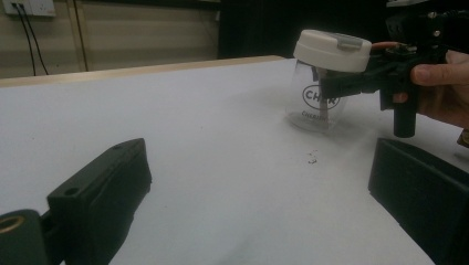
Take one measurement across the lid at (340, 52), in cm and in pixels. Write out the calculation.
True size ~ 7.8 cm
Edges: (297, 44), (368, 58)
Size in the image = sqrt((368 - 297)**2 + (58 - 44)**2) = 72 px
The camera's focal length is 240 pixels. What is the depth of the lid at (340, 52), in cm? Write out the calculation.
Distance from the camera = focal length * true size / size in the image = 240 * 7.8 / 72 = 26.0 cm
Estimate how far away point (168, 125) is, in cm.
27.8
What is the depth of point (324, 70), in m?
0.264
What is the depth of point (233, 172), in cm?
22.4
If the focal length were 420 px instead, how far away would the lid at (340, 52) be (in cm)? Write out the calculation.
Distance from the camera = focal length * true size / size in the image = 420 * 7.8 / 72 = 45.5 cm
